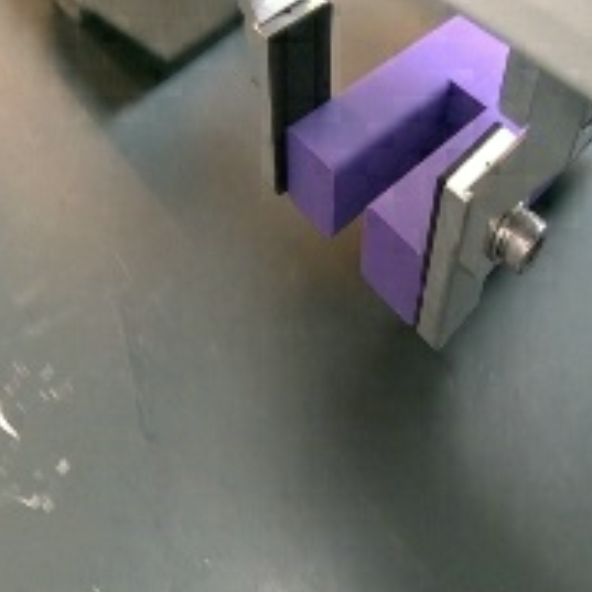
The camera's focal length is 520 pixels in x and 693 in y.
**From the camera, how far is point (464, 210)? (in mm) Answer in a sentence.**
The camera sees point (464, 210) at a depth of 107 mm.

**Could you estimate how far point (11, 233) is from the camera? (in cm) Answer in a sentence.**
The distance from the camera to point (11, 233) is 20.2 cm.

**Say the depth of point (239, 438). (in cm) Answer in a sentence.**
Point (239, 438) appears at a camera distance of 14.9 cm.

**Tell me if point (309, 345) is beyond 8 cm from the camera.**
yes

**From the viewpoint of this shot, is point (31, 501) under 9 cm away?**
no

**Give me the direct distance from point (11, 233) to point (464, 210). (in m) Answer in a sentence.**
The distance separating point (11, 233) and point (464, 210) is roughly 0.170 m.

